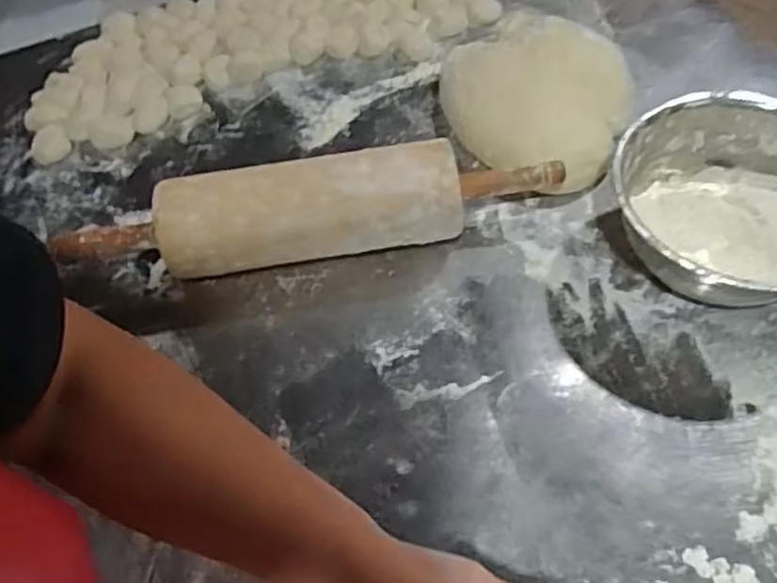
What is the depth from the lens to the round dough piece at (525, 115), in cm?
62.8
